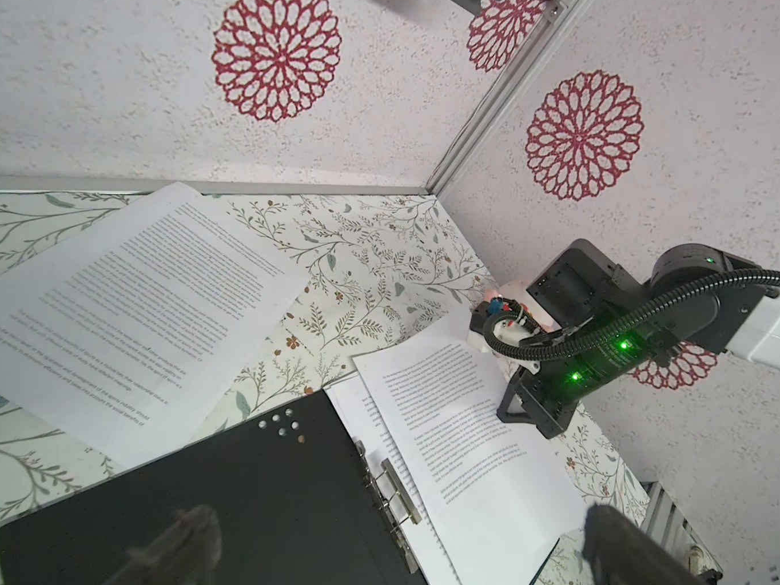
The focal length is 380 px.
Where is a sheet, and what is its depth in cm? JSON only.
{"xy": [115, 334], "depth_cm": 36.2}
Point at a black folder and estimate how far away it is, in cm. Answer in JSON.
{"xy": [317, 584], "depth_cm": 33.8}
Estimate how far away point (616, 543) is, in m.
0.084
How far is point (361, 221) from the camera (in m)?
0.673
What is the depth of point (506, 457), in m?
0.547
